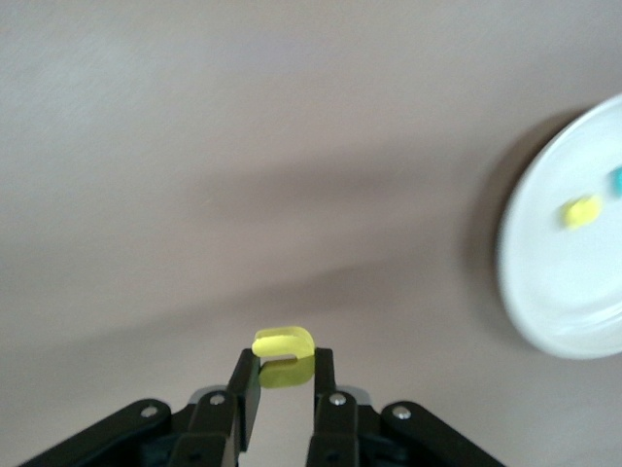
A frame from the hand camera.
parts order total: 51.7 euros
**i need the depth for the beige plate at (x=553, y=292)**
29.5 centimetres

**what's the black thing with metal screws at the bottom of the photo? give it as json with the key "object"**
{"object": "robot gripper"}

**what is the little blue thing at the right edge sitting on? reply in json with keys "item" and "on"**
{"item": "little blue thing", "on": "white plate"}

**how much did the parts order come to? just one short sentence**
the parts order came to 51.7 euros.

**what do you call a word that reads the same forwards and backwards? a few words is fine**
a palindrome

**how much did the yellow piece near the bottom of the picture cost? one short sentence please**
i can't tell what the yellow piece cost from a photo.

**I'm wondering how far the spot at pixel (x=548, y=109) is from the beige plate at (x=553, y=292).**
14.0 centimetres

